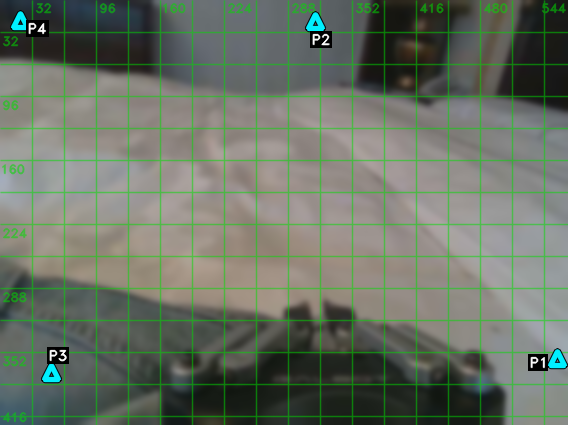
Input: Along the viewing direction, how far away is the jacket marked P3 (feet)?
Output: 0.6 ft
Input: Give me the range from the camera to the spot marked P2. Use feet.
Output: 10.8 ft
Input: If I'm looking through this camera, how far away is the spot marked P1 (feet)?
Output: 1.0 ft
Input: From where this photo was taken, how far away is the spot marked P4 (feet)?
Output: 8.2 ft
